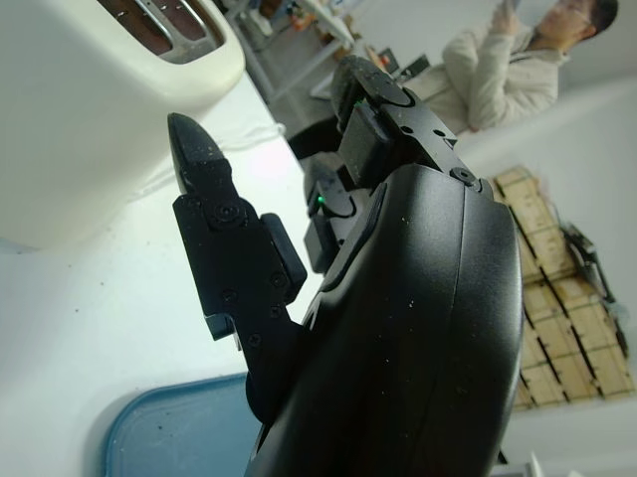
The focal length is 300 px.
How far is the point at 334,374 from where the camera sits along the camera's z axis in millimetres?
54

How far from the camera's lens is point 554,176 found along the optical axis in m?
2.563

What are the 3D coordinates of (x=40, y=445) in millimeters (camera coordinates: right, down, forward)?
(-144, 115, 154)

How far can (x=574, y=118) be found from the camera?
2.475 metres

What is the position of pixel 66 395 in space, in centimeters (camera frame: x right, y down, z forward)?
(-14.3, 9.6, 17.3)

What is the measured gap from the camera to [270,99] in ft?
7.845

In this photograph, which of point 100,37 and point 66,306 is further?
point 66,306

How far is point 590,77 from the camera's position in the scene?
241.9 cm

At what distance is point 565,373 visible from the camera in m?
2.464

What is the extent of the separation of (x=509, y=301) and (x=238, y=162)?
40.3 centimetres

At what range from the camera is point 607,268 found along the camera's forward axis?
245.1cm

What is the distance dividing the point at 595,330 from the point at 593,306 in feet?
0.644

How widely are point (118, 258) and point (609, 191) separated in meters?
3.416

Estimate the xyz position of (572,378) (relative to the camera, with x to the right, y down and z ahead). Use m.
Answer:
(2.226, 1.213, 2.444)

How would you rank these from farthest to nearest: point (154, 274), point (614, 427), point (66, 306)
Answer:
point (614, 427), point (154, 274), point (66, 306)

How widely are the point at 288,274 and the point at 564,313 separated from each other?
10.607 ft

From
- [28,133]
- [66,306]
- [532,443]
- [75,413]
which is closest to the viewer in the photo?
[28,133]

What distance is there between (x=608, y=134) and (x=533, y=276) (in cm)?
130.4

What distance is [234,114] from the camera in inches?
18.66

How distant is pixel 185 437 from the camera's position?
210mm

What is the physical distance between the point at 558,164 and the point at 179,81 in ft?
10.910

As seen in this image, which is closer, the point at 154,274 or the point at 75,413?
the point at 75,413

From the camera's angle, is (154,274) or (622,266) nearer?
(154,274)
